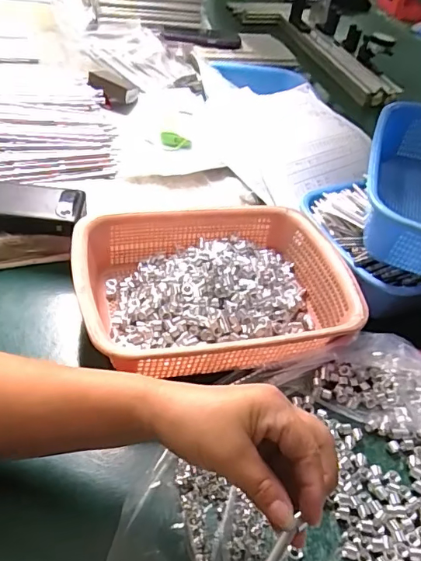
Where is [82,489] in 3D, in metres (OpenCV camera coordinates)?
(-0.111, 0.181, 0.389)

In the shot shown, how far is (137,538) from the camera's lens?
0.36 metres

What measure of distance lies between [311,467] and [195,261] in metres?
0.32

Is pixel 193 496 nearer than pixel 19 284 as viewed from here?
Yes

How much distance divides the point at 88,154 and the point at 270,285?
1.086 ft

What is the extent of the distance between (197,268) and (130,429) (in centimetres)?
25.5

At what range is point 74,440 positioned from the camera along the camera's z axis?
0.33 m

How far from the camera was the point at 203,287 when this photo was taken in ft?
1.70

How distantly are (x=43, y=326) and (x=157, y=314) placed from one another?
0.12 meters

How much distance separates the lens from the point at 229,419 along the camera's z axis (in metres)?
0.29

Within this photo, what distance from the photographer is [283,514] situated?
28.6 cm

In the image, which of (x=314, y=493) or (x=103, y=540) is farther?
(x=103, y=540)

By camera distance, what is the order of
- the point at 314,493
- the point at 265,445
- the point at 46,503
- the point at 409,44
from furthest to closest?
the point at 409,44 > the point at 46,503 > the point at 265,445 > the point at 314,493

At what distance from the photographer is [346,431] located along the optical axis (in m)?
0.46

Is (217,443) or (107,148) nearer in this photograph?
(217,443)

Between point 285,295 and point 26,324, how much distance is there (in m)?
0.30

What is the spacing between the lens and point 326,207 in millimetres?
628

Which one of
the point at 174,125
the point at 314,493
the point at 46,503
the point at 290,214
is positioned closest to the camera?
the point at 314,493

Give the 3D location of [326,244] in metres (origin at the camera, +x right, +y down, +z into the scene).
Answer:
(0.140, -0.041, 0.582)

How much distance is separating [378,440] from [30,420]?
0.33 m

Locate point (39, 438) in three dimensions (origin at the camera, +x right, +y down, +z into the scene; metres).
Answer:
(-0.125, 0.116, 0.331)

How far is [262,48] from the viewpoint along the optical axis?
42.51 inches

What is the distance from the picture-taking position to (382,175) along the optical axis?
2.255 feet
